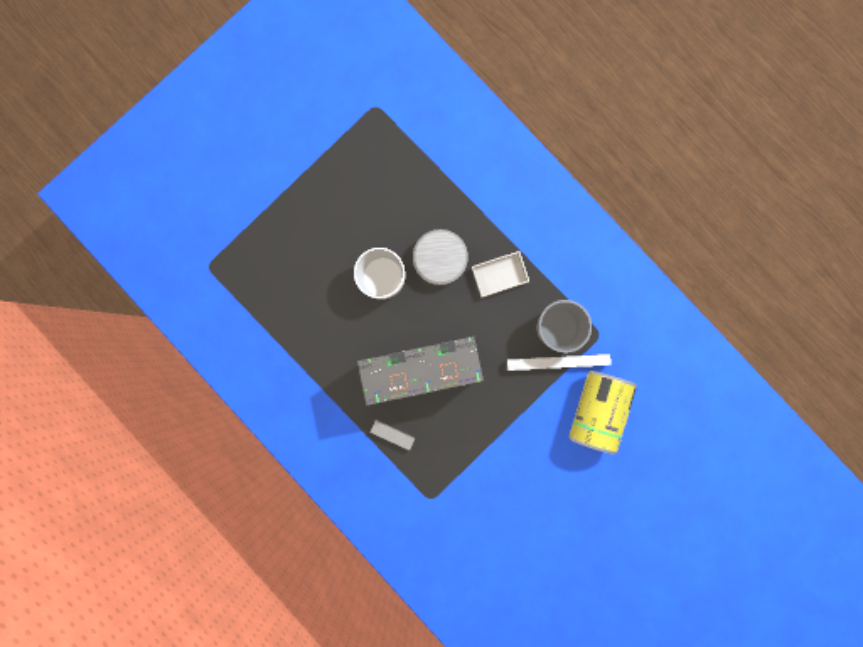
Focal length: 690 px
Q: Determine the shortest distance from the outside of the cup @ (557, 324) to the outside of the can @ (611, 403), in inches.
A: 1.7 inches.
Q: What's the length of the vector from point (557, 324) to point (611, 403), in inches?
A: 6.0 inches.
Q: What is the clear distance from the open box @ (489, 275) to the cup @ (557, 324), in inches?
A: 2.0 inches.
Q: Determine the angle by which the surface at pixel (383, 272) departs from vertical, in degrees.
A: 90°.
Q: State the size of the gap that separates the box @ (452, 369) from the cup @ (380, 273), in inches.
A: 3.3 inches.
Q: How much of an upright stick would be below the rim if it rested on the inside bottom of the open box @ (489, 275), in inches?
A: 0.7 inches.
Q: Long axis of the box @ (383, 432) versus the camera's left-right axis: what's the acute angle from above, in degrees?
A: 25°.
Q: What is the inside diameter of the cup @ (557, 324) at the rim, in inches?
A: 2.8 inches.
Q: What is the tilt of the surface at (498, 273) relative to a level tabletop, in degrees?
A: 0°.
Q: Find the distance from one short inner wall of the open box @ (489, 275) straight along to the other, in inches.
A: 2.9 inches.
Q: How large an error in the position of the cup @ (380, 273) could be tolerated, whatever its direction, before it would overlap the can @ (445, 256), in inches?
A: 0.6 inches.
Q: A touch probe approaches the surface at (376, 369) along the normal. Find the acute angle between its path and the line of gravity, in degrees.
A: 0°.
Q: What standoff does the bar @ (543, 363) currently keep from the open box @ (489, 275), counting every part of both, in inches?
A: 4.1 inches.
